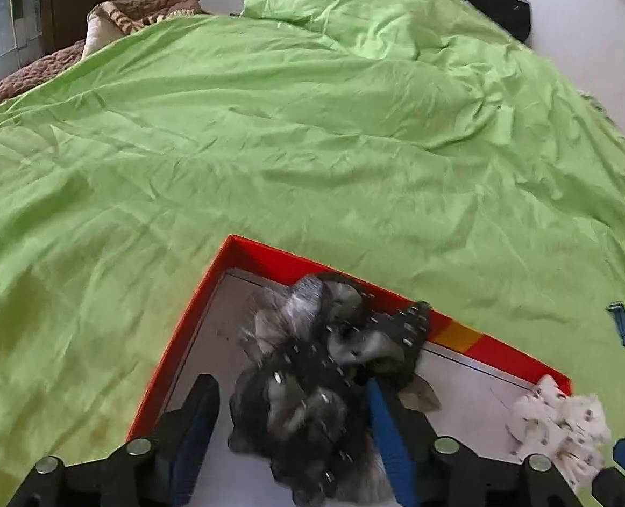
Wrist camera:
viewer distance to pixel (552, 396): 16.4 centimetres.
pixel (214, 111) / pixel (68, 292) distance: 19.5 centimetres.
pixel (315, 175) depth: 24.4 centimetres.
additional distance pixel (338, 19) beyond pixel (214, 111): 10.6 centimetres.
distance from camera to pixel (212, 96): 26.9 centimetres.
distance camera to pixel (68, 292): 13.0 centimetres.
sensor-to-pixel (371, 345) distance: 12.2 centimetres.
